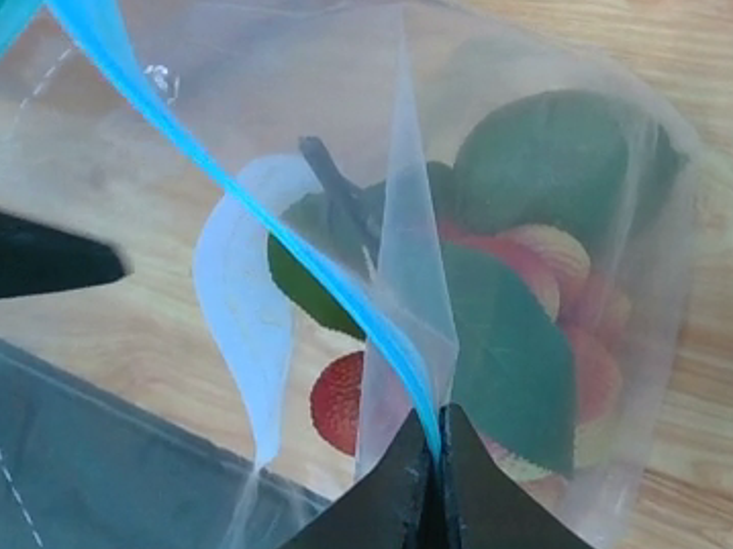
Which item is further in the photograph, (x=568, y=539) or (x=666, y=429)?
(x=666, y=429)

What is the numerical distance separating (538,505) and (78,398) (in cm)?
42.2

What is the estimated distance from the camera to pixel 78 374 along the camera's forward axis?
47.6 centimetres

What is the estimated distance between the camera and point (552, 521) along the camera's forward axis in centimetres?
8.9

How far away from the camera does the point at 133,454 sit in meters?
0.439

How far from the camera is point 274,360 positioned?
1.305ft

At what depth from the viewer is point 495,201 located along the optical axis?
29.0 centimetres

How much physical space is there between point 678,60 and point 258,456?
26.9 cm

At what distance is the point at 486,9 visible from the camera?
1.207 ft

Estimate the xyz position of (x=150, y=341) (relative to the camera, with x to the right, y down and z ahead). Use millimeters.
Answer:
(-119, 38, 453)

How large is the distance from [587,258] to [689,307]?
0.155 feet

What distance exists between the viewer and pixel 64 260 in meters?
0.159

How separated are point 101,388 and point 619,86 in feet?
1.070

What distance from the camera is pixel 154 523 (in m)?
0.415

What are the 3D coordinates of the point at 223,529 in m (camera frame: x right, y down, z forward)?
(-0.071, 0.128, 0.398)

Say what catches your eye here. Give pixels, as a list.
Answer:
- zip strip [107,31]

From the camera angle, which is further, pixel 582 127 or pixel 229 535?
pixel 229 535

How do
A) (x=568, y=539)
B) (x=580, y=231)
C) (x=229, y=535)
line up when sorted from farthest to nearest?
(x=229, y=535) > (x=580, y=231) > (x=568, y=539)
